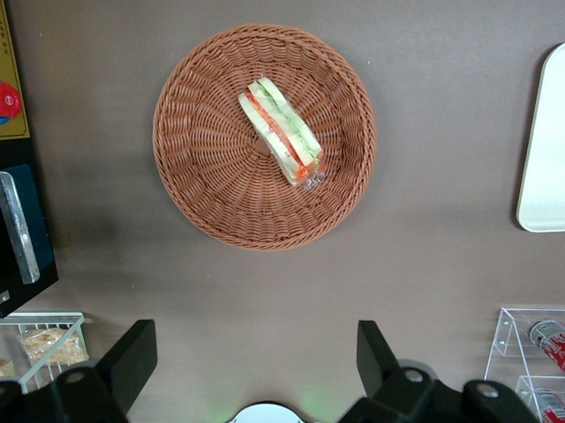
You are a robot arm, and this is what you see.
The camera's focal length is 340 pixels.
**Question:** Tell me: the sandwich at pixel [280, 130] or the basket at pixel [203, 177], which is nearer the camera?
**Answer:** The sandwich is closest.

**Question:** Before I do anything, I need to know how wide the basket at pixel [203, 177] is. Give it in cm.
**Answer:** Best guess: 29.1 centimetres.

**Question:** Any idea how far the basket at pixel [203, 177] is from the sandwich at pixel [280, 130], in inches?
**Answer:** That's roughly 6.6 inches.

